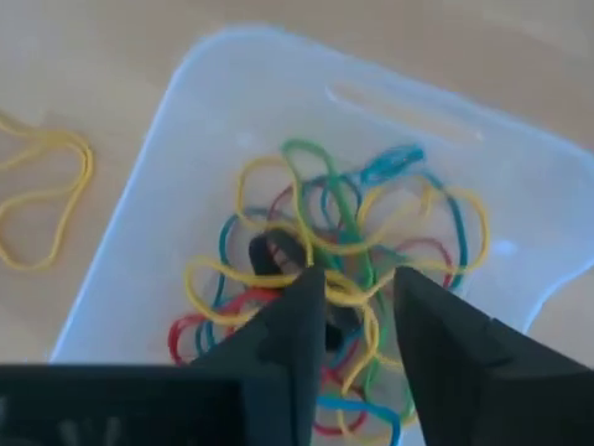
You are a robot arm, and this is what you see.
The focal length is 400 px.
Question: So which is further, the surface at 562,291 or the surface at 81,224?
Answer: surface at 81,224

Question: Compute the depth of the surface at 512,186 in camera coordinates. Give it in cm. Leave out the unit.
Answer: 18.5

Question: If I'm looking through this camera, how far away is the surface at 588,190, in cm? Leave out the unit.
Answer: 18.0

